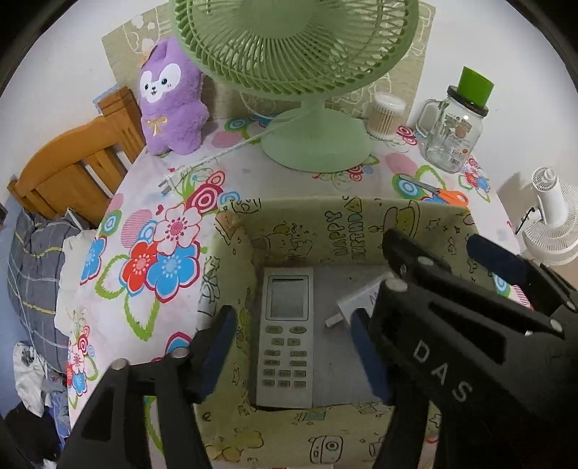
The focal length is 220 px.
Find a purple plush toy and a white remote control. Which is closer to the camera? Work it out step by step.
Purple plush toy: pixel (175, 114), depth ≈ 26.2 cm
White remote control: pixel (285, 331), depth ≈ 17.1 cm
Depths: 17.1 < 26.2
Closer to the camera: white remote control
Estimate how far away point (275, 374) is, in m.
0.154
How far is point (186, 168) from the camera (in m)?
0.292
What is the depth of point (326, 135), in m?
0.295
